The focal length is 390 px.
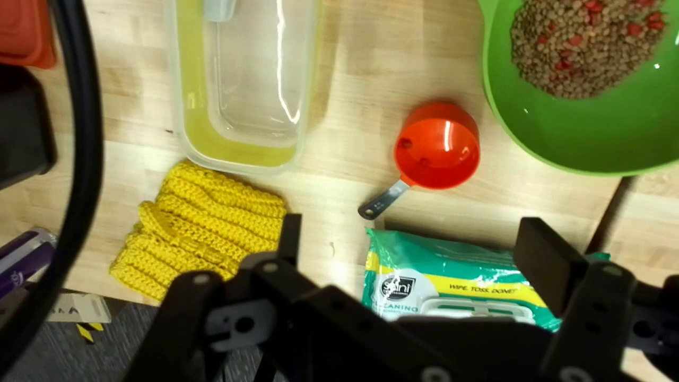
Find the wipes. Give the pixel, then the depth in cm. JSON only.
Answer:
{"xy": [451, 259], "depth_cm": 37.4}

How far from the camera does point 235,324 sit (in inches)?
4.41

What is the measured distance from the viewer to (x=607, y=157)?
288mm

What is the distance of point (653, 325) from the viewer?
0.112 metres

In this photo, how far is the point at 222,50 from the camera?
0.359 meters

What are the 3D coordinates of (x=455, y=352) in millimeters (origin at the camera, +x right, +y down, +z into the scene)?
(25, 35, 85)

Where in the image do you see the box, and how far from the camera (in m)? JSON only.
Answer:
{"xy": [255, 106], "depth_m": 0.378}

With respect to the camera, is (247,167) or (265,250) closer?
(247,167)

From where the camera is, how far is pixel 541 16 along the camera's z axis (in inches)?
11.95

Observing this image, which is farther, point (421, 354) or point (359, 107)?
point (359, 107)

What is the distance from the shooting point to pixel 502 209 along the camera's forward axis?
0.393 m

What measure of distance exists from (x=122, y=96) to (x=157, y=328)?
37.7cm

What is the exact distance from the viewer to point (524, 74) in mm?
325

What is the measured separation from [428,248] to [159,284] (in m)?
0.310

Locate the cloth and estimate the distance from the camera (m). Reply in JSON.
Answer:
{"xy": [212, 213], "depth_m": 0.420}

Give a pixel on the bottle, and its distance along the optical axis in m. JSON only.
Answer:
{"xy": [24, 263], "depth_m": 0.435}

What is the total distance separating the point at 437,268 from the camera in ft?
1.224

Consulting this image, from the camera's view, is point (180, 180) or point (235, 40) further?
point (180, 180)

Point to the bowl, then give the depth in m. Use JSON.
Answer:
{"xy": [583, 132], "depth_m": 0.320}

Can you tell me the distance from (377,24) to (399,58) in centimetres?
3.4

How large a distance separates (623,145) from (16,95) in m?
0.544

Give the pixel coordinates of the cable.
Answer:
(89, 132)

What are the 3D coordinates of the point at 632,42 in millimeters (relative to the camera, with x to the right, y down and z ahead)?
(226, -115, 301)
